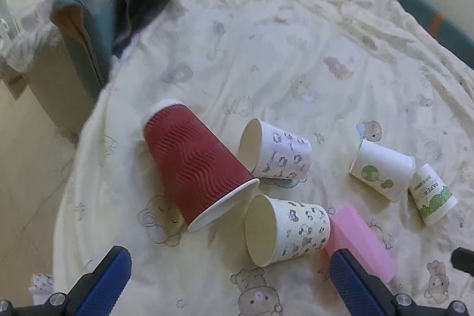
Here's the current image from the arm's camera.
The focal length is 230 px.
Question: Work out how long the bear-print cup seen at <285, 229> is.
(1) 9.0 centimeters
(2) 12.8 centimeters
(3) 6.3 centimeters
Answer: (1)

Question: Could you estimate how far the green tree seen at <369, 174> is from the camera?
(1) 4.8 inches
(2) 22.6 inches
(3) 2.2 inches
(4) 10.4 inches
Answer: (4)

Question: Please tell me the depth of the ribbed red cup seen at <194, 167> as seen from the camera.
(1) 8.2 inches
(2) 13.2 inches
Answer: (1)

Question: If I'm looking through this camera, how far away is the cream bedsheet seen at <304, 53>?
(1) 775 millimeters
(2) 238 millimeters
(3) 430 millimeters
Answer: (3)

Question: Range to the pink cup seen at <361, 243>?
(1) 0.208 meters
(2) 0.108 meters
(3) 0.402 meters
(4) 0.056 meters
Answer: (1)

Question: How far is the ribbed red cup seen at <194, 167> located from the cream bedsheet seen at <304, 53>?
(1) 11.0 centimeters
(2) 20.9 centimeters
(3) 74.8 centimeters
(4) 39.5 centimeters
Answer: (4)

